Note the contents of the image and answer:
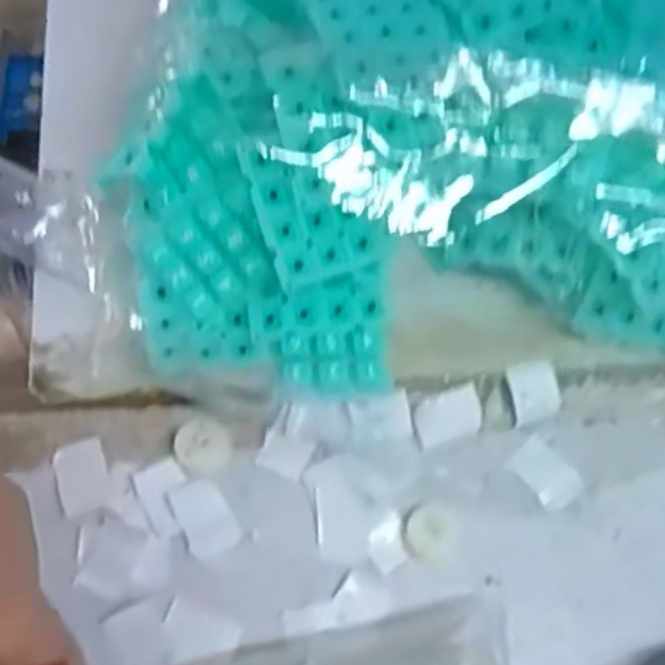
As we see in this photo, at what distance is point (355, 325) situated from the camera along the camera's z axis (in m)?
0.340

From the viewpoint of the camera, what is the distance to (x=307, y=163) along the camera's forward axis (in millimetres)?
321

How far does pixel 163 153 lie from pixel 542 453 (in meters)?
0.199

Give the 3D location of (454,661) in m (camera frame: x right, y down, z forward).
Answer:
(0.043, 0.115, 0.286)

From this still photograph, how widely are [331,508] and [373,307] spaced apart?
0.084m

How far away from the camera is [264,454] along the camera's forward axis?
0.348 meters

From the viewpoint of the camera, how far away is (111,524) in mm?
330

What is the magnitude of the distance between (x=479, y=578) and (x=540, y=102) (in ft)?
0.608

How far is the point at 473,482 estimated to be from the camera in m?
0.347

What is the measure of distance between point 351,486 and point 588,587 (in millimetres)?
104

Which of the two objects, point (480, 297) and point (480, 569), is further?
point (480, 297)

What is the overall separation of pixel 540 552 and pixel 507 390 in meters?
0.069

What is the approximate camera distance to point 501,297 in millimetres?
371

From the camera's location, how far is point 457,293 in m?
0.373

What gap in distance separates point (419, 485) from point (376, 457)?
21 mm

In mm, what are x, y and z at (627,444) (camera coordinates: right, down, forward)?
(126, 48, 357)

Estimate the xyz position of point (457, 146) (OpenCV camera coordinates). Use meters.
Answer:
(0.047, -0.070, 0.320)

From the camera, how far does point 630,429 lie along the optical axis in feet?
1.177

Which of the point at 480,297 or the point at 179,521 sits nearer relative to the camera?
the point at 179,521

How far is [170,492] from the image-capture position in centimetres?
33.7
